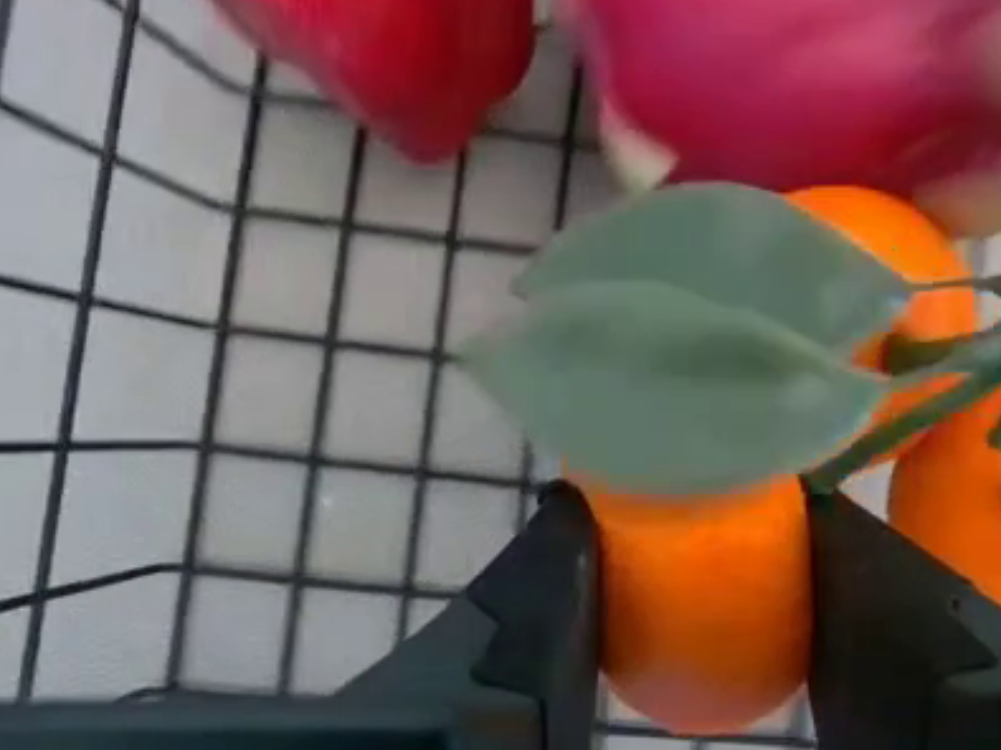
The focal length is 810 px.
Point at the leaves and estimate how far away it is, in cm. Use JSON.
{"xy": [685, 345], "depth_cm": 9.2}
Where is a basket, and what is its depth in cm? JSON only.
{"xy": [54, 307], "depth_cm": 18.5}
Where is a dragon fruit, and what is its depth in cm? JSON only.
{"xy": [812, 31], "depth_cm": 12.0}
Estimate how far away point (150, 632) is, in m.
0.185
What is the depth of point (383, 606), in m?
0.192
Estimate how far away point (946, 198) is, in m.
0.133
